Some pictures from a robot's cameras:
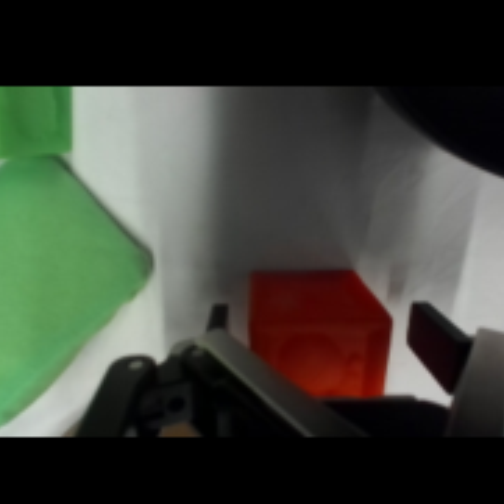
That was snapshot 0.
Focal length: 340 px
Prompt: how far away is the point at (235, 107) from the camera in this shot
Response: roughly 15.6 centimetres

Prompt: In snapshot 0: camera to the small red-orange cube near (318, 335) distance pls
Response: roughly 13.4 centimetres

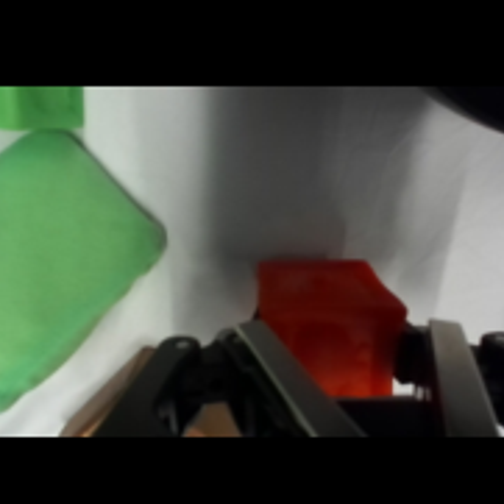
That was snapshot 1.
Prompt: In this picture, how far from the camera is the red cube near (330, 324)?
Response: roughly 12.2 centimetres

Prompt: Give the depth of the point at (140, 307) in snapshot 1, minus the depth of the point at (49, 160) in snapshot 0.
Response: 3.9 centimetres

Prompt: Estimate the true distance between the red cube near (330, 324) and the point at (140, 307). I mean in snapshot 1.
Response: roughly 11.6 centimetres

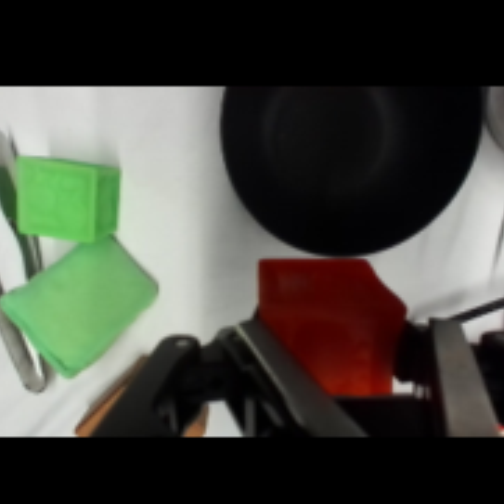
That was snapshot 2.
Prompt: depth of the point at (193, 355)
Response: roughly 10.7 centimetres

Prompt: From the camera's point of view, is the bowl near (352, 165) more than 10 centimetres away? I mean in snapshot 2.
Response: yes

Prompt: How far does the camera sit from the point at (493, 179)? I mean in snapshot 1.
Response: roughly 17.4 centimetres

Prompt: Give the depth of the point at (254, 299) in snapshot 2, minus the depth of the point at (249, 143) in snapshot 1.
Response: 15.6 centimetres

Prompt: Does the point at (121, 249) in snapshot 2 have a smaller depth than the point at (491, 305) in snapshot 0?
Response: no

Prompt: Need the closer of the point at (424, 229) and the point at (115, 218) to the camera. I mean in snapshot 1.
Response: the point at (115, 218)

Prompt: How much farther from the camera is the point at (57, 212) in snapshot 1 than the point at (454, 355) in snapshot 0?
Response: 3.3 centimetres

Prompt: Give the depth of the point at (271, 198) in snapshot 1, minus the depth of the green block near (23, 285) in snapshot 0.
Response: 3.9 centimetres

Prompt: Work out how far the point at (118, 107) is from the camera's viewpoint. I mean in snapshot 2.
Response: roughly 28.5 centimetres

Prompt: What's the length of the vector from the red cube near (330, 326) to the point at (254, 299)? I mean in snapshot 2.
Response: roughly 20.2 centimetres

